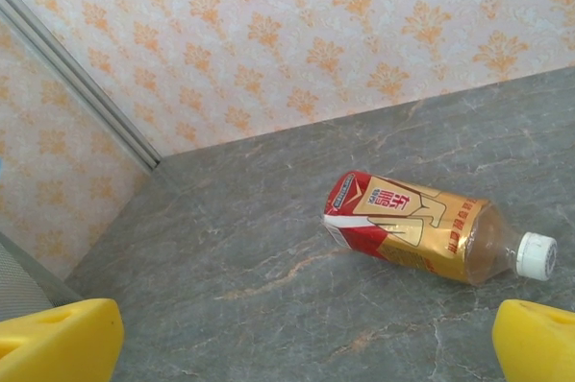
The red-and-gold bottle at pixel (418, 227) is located 21 centimetres from the end effector's fingertips.
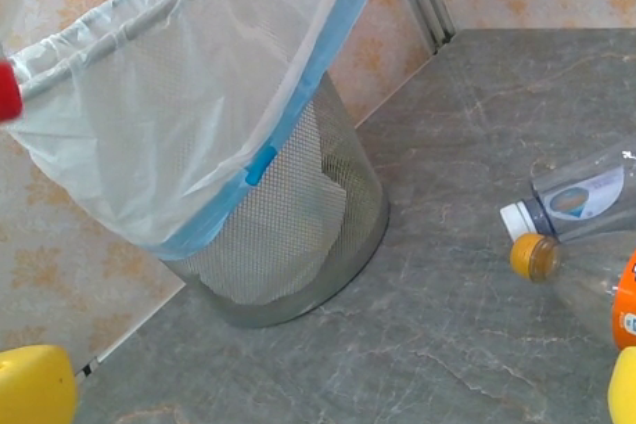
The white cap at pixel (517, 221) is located 32 centimetres from the end effector's fingertips.
